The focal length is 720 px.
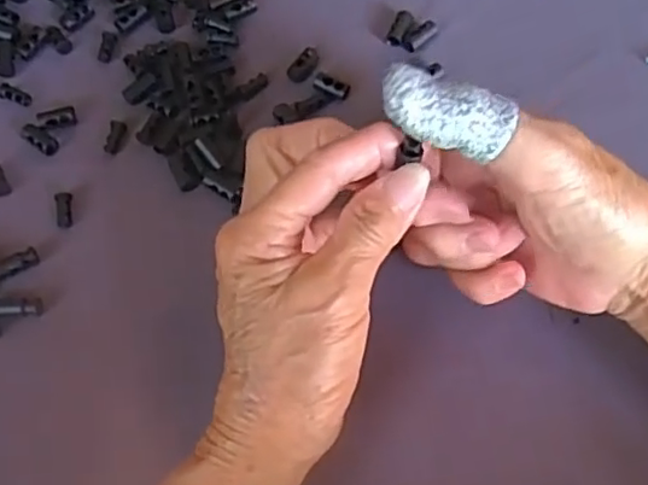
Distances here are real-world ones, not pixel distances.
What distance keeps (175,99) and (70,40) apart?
0.072 meters

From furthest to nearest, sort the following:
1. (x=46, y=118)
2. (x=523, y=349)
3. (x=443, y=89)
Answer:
(x=46, y=118) → (x=523, y=349) → (x=443, y=89)

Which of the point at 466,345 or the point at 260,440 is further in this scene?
the point at 466,345

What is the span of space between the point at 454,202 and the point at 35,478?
21.0 centimetres

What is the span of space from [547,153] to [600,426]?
0.133 m

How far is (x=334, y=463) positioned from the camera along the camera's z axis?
298 mm

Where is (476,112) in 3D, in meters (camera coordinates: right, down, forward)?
(0.049, -0.042, 0.231)

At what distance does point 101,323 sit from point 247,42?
164 millimetres

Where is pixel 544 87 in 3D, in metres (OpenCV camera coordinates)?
(0.112, -0.078, 0.363)

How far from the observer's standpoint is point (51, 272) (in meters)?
0.335

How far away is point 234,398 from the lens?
0.820ft

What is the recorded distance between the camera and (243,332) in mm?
252

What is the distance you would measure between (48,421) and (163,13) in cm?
21.7

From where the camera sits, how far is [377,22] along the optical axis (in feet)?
1.257

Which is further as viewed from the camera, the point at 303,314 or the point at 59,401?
the point at 59,401

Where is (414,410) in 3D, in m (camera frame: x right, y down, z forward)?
(0.039, 0.072, 0.308)

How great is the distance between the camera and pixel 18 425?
1.025ft

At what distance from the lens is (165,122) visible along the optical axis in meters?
0.361

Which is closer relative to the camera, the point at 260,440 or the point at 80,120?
the point at 260,440

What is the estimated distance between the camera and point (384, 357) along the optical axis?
31.2 cm

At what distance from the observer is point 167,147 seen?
35.4 centimetres

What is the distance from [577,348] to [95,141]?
0.813 ft

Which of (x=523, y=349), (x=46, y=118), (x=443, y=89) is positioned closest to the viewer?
(x=443, y=89)
